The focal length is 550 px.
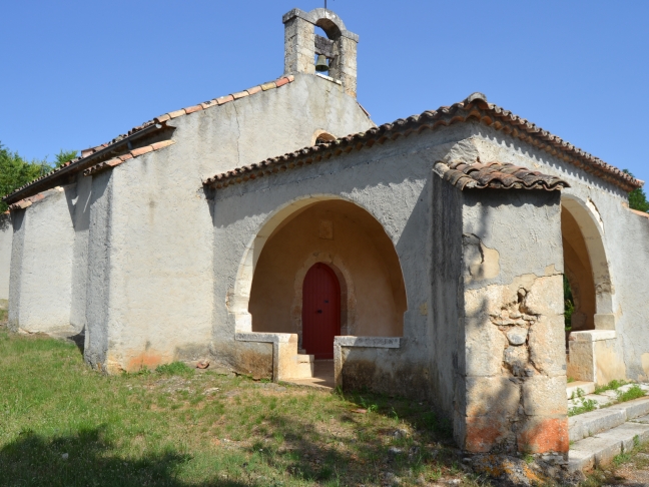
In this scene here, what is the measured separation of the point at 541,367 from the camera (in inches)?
188

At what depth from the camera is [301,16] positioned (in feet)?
34.5

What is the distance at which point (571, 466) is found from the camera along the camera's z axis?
4.66 meters

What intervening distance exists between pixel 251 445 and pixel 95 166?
5542 millimetres

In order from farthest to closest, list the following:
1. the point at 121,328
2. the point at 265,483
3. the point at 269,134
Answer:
1. the point at 269,134
2. the point at 121,328
3. the point at 265,483

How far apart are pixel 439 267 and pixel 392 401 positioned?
173cm

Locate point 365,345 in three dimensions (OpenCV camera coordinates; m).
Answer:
(0.51, 1.28, 6.94)

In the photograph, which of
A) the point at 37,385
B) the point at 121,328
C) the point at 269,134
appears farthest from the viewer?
the point at 269,134

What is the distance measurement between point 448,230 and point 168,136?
557 centimetres

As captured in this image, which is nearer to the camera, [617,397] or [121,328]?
[617,397]

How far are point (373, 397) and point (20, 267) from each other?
7563 mm

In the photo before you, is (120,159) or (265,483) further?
(120,159)

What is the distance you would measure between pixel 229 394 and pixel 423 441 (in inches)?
116

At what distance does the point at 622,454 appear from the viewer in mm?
5340

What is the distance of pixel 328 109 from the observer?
1140cm

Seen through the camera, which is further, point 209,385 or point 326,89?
point 326,89

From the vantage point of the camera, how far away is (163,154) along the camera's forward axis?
8.93 m

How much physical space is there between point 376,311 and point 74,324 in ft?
19.7

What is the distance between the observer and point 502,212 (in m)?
5.00

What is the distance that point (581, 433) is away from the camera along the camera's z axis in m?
5.51

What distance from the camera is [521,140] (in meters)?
6.85

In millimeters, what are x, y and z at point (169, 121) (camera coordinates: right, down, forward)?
(-2537, -1995, 8943)

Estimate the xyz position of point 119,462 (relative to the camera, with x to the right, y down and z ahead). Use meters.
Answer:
(-1.64, 1.75, 4.35)
